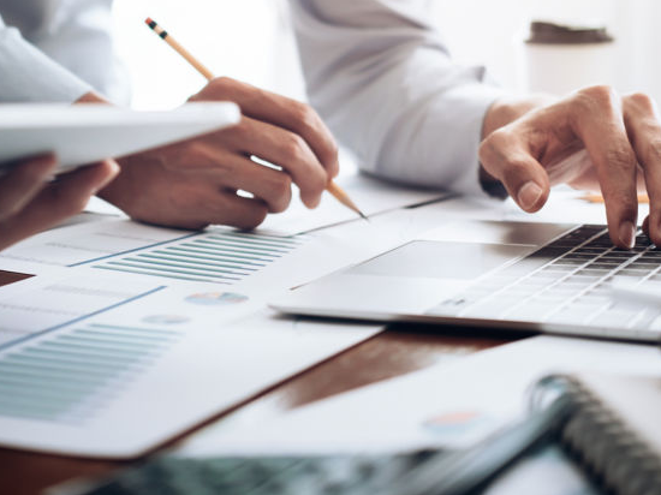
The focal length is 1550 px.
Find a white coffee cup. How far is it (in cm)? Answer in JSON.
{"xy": [567, 58], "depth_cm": 144.8}
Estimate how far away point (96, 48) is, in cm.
143.1
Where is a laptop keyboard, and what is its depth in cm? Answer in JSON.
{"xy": [587, 280], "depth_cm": 84.4}
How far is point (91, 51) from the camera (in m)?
1.426
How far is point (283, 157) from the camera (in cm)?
101.1
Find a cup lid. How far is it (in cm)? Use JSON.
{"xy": [566, 35], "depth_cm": 145.4}
